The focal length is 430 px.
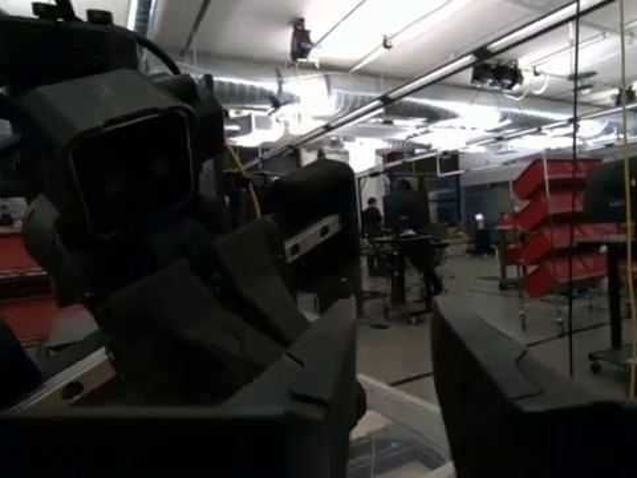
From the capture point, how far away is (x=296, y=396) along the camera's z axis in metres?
0.061

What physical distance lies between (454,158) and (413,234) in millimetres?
1523

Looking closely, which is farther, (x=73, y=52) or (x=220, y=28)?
(x=220, y=28)

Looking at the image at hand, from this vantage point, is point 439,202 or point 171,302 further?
point 439,202

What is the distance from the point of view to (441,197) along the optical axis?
18.063 ft

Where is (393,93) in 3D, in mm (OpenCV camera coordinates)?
(880, -1689, 4990)

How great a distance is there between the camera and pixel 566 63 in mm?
4916

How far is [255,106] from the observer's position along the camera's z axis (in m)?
5.051

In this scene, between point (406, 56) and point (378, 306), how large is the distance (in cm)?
275.8

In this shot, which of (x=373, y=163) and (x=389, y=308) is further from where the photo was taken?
(x=373, y=163)

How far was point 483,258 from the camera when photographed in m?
5.546

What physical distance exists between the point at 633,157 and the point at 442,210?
3.055 m

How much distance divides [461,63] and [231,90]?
7.874ft

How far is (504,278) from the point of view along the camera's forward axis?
17.392 feet

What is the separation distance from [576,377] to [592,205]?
1.225 m

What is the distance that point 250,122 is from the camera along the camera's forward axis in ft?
17.510

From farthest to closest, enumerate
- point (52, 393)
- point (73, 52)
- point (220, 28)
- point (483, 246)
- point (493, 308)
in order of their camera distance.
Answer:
point (483, 246) > point (493, 308) > point (220, 28) > point (73, 52) > point (52, 393)

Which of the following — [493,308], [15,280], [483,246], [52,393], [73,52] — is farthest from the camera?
[483,246]

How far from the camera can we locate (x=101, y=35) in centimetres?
19.0

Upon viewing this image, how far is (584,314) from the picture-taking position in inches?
153.63

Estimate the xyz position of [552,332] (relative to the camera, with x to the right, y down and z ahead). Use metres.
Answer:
(2.080, 0.831, 3.697)

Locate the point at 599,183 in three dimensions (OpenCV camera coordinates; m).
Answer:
(1.944, -0.381, 2.868)

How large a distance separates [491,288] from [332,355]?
5744 millimetres
